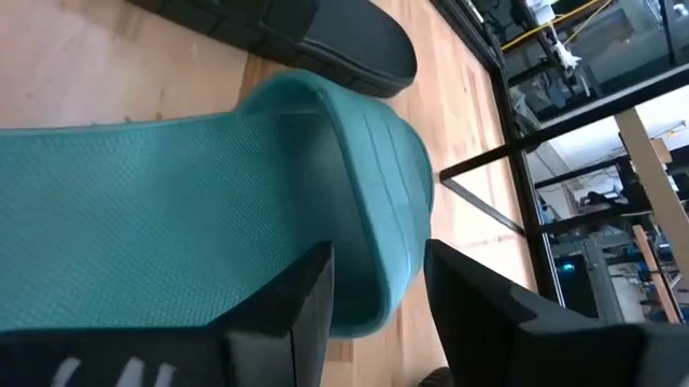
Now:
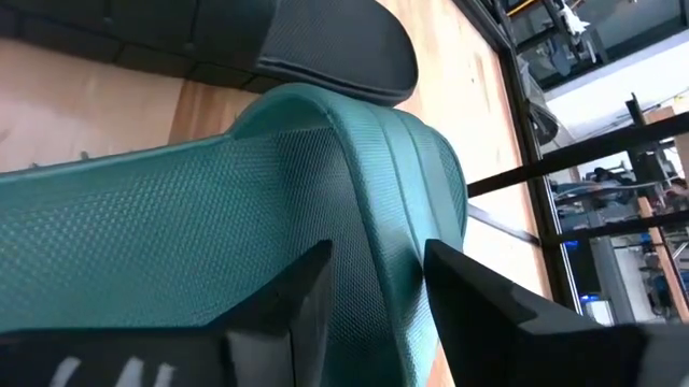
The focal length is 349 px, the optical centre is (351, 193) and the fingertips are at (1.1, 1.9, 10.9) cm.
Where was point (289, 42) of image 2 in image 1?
[326, 29]
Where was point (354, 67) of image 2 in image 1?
[368, 56]
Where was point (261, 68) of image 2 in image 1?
[304, 47]
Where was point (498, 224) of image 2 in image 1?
[484, 206]
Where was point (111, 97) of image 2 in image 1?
[206, 58]
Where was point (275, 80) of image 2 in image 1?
[312, 58]
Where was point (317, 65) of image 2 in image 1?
[343, 49]
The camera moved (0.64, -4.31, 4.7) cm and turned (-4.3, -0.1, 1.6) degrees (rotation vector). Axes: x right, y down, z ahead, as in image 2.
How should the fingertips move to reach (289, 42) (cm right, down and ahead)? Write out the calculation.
In image 1: (326, 29)
Lens distortion: small
Without the rotation = (326, 29) rotated by (4.3, 0.1, -1.6) degrees = (321, -3)
Disparity in y = -3 - 42 = -45 px
Pixels from centre = -3 - 193 = -196 px
Depth = (focal length × move down - pixels from centre × move ahead) / disparity = (349 × (-4.31) - (-196) × 4.7) / (-45) = (-1504.19 - (-921.2)) / (-45) = -582.99 / (-45) = 13.0 cm
Right of the camera = (x - centre x) × depth / focal length = (289 - 351) × 13.0 / 349 = -2.3 cm
Down from the camera = (y - centre y) × depth / focal length = (42 - 193) × 13.0 / 349 = -5.6 cm
From the fingertips = (right, down, depth) - fingertips = (-2.3, -5.6, 13.0) - (1.1, 1.9, 10.9) = (-3.4, -7.5, 2.1) cm
Between the fingers? no
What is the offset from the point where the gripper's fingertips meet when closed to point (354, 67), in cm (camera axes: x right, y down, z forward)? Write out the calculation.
In image 1: (368, 56)
Lens distortion: small
Without the rotation = (368, 56) rotated by (4.3, 0.1, -1.6) degrees = (365, 24)
Disparity in y = 24 - 67 = -43 px
Pixels from centre = 24 - 193 = -169 px
Depth = (focal length × move down - pixels from centre × move ahead) / disparity = (349 × (-4.31) - (-169) × 4.7) / (-43) = (-1504.19 - (-794.3)) / (-43) = -709.89 / (-43) = 16.5 cm
Right of the camera = (x - centre x) × depth / focal length = (354 - 351) × 16.5 / 349 = 0.1 cm
Down from the camera = (y - centre y) × depth / focal length = (67 - 193) × 16.5 / 349 = -6.0 cm
From the fingertips = (right, down, depth) - fingertips = (0.1, -6.0, 16.5) - (1.1, 1.9, 10.9) = (-1.0, -7.9, 5.6) cm
Between the fingers? no
